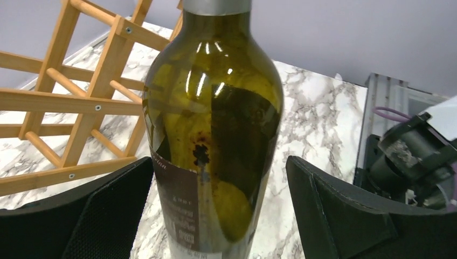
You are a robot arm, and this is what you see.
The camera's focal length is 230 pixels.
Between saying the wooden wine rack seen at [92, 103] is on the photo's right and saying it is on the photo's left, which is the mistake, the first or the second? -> The first
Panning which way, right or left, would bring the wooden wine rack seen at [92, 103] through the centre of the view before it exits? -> Left
